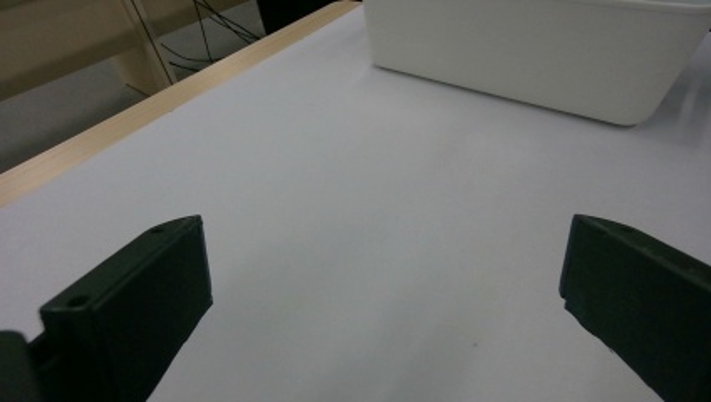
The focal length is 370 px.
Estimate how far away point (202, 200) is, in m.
0.280
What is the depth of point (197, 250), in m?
0.084
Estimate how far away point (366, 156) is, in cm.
30.4
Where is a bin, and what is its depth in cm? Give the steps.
Pixel: (537, 57)
Edges: (373, 62), (686, 62)
Span in pixels = 686 − 373 = 313 px
Physical span ≈ 26.0 cm
Distance = focal length × physical span / span in pixels = 370 × 26.0 / 313 = 30.7 cm
